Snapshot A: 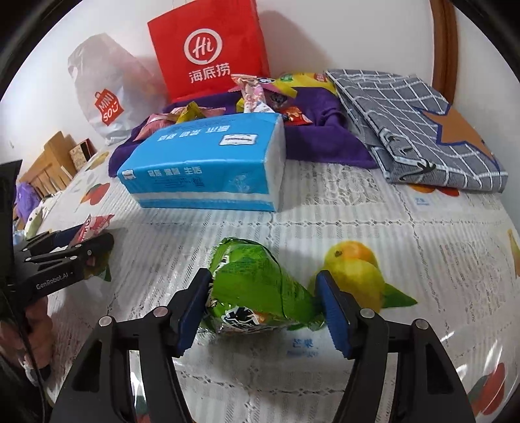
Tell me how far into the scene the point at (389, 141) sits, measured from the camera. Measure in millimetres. 156
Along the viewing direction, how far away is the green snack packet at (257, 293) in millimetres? 88
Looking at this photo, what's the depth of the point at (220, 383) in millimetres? 85
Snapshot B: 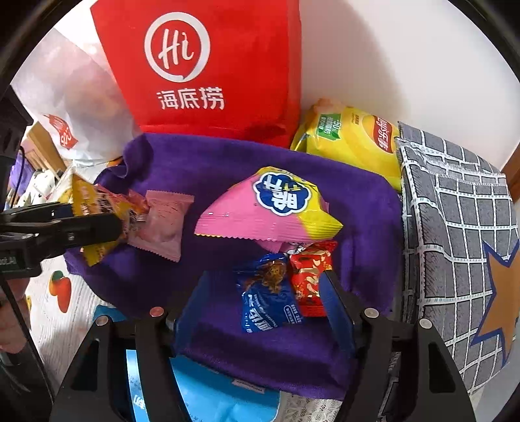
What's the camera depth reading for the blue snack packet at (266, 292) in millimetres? 143
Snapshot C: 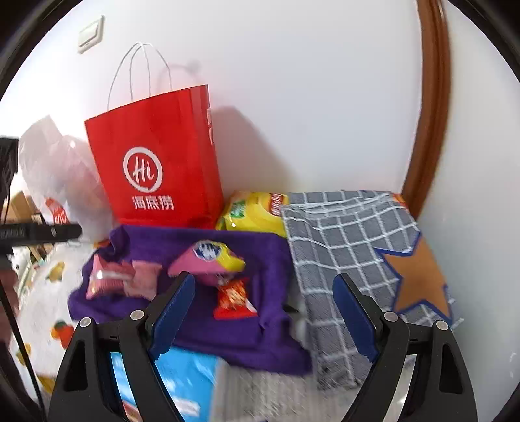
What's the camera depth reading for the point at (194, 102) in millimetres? 225
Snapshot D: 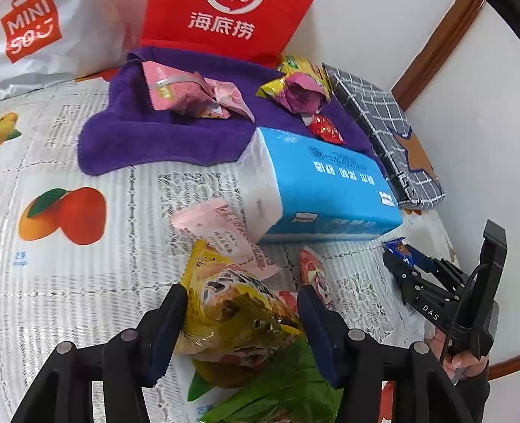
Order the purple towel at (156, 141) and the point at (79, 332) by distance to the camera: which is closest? point at (79, 332)
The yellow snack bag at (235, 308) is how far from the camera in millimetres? 89
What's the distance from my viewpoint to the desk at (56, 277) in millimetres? 111
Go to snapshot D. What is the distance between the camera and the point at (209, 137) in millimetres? 193
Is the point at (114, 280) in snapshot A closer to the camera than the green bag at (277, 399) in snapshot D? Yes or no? No.
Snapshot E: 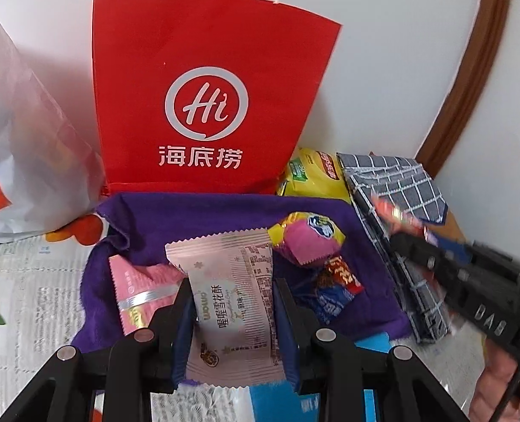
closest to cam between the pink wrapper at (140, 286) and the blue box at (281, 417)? blue box
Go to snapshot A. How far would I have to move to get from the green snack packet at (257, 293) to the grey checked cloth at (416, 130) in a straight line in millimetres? 291
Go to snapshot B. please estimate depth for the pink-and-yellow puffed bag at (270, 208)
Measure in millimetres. 127
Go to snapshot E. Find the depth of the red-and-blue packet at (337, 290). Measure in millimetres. 284
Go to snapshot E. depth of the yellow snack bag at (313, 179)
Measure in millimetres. 400
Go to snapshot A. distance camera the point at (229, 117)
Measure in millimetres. 171
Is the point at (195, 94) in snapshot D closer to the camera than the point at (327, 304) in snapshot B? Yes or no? No.
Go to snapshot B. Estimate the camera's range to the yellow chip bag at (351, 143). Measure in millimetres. 198
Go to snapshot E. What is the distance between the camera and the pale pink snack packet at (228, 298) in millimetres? 103
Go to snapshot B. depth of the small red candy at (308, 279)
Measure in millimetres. 148
